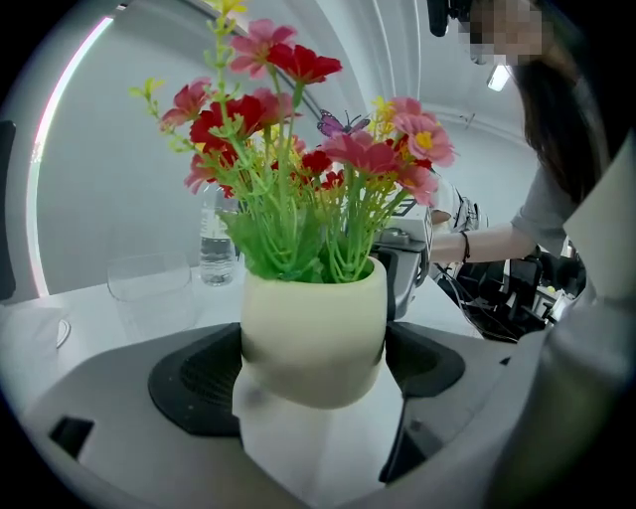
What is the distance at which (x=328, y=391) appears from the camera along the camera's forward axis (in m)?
0.073

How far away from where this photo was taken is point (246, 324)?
84 mm

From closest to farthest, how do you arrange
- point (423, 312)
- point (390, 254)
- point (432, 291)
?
point (390, 254), point (423, 312), point (432, 291)

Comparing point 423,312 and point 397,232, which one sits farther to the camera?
point 423,312

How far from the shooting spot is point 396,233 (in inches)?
6.69

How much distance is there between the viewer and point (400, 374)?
0.246 ft

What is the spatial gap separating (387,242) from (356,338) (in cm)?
13.3

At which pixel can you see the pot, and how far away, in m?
(312, 332), 0.072 m

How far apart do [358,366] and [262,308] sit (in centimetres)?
6.7

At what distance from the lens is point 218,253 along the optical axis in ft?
0.737

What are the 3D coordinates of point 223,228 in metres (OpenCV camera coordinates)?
(-0.156, -0.041, 0.219)

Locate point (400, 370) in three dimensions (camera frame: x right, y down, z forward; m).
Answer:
(0.054, 0.076, 0.076)

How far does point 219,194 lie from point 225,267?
13.0 centimetres

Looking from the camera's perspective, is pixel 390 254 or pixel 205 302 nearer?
pixel 390 254

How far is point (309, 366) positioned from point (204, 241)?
0.248 meters

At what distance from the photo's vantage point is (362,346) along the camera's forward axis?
77 millimetres

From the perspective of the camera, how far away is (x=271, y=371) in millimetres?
76

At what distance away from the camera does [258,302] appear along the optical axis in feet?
0.260
